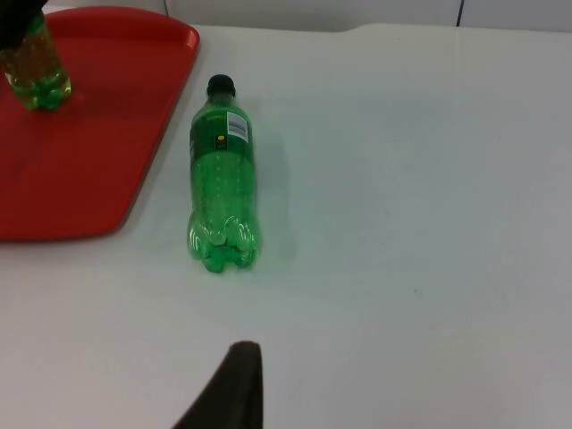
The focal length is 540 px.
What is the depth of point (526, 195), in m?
0.519
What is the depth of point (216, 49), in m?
0.705
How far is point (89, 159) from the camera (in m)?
0.576
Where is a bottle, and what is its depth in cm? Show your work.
Pixel: (223, 234)
Opposite edges: (191, 173), (255, 173)
Apparent size = 255 - 191 = 64 px
Physical size ≈ 5.7 cm
Depth = focal length * physical size / apparent size = 540 * 5.7 / 64 = 48.1 cm
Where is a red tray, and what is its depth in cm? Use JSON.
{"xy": [74, 163], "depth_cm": 57.3}
